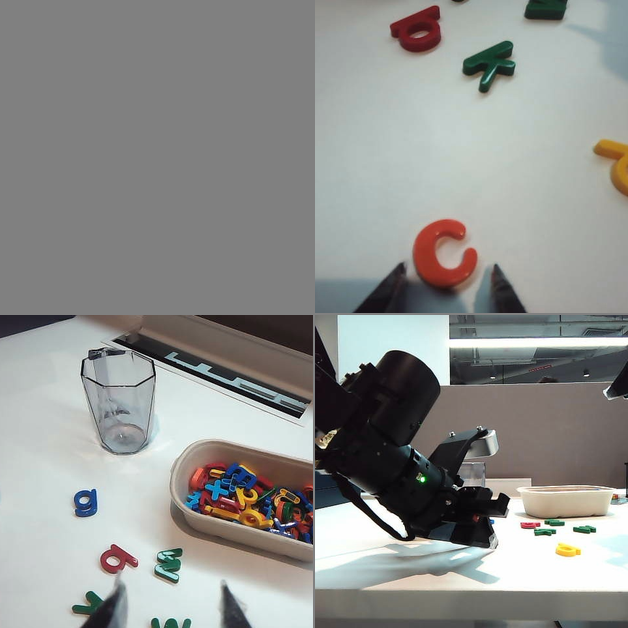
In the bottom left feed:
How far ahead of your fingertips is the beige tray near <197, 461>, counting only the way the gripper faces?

About 25.3 cm along the axis.

